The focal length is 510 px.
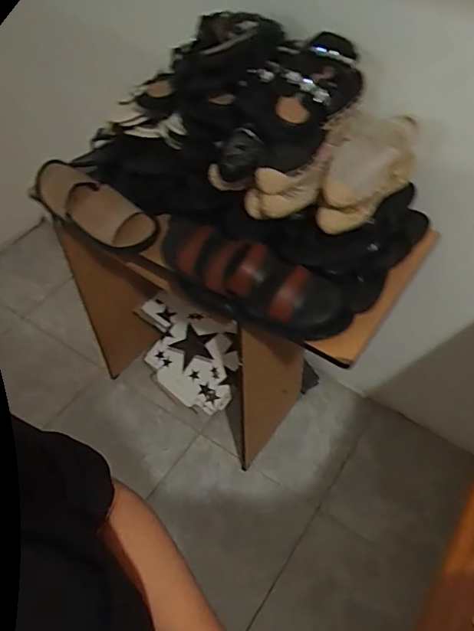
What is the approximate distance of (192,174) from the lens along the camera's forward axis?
3.351ft

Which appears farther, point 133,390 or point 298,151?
point 133,390

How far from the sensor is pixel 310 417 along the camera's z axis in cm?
162.5

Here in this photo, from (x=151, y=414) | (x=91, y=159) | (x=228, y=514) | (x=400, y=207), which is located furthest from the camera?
(x=151, y=414)

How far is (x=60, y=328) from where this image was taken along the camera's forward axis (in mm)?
1931

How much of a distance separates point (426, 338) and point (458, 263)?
259mm

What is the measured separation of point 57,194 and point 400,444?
48.55 inches

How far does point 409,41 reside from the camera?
1178 mm

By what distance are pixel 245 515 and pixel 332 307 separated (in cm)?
83.8

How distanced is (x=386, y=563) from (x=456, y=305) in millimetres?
693

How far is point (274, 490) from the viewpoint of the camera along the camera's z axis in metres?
1.465

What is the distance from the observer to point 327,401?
167.2cm

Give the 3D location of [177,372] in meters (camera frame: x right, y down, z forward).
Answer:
(-0.171, 0.165, 1.462)

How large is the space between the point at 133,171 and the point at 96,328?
74.0cm

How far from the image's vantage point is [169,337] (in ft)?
4.850

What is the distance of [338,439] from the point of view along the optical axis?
5.181ft

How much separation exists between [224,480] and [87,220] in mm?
873

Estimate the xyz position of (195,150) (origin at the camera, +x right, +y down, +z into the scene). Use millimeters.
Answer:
(-82, -330, 1015)

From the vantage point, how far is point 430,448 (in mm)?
1613

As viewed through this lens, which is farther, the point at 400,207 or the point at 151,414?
the point at 151,414

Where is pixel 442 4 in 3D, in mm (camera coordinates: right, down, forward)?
(438, -662, 1080)

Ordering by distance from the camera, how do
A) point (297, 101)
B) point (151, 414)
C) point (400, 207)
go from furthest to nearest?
point (151, 414) > point (400, 207) > point (297, 101)

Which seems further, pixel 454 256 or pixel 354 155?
pixel 454 256
